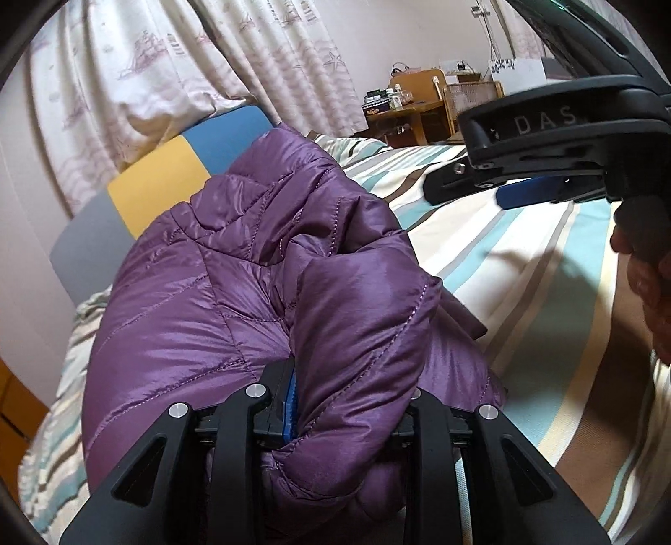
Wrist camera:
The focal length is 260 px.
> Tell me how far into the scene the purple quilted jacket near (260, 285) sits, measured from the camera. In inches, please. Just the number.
5.8
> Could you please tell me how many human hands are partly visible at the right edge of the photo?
One hand
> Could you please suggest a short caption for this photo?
Gripper holding a puffy garment over a bed
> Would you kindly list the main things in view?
Purple quilted garment, striped bedding, headboard, curtains, desk, black gripper, part of a hand
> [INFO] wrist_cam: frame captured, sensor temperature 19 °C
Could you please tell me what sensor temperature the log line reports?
The log line reports a sensor temperature of 19 °C.
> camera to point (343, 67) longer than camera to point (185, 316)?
Yes
